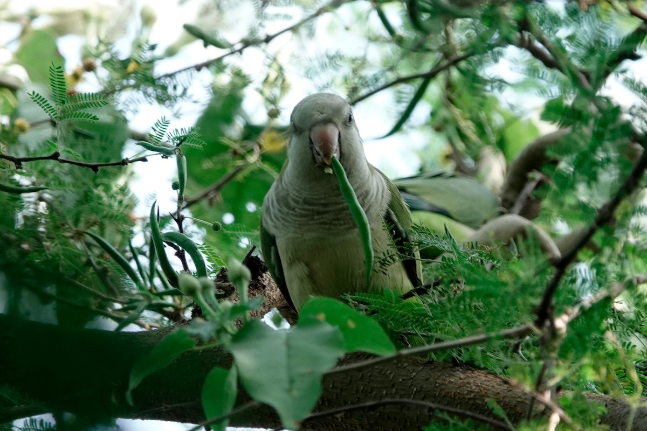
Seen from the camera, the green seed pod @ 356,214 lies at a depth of 67 cm.
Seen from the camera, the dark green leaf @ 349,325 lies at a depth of 56 cm.
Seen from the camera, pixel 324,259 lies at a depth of 92 cm.
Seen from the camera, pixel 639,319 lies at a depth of 69 cm.
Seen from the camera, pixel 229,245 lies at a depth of 91 cm.
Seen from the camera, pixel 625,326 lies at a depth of 68 cm.
